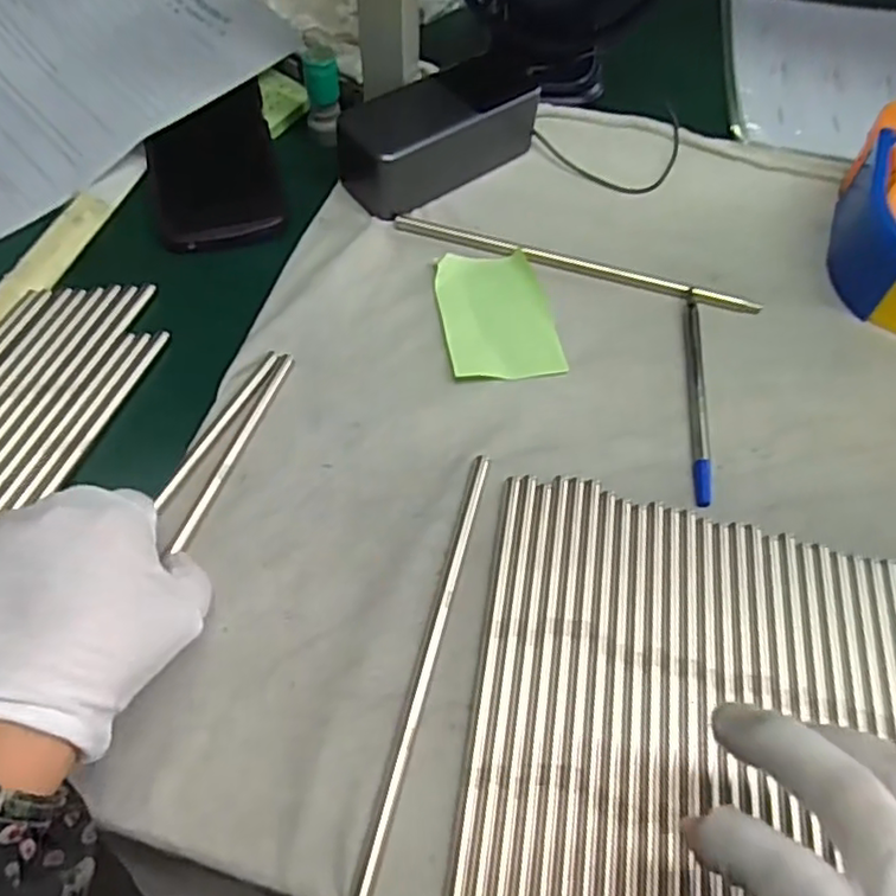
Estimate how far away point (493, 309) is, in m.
0.417
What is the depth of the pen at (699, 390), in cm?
39.5
